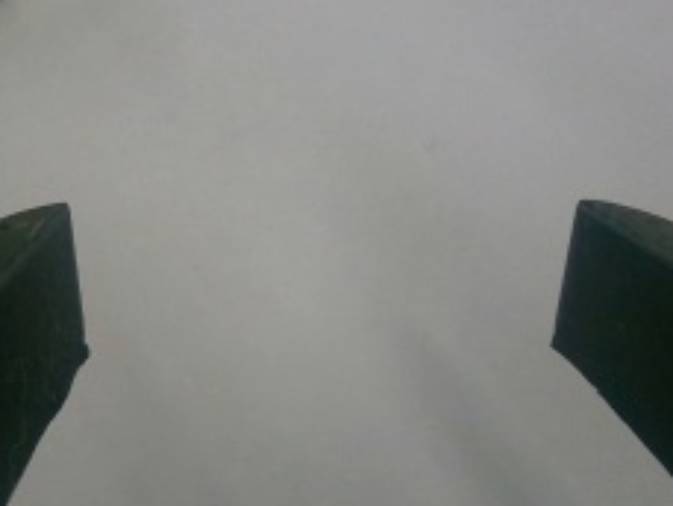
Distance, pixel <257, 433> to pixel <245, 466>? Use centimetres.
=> 0.9 cm
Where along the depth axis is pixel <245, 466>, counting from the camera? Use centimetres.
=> 17.3 cm
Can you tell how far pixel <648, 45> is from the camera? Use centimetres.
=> 19.9 cm
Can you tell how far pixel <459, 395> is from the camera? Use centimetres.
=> 17.1 cm
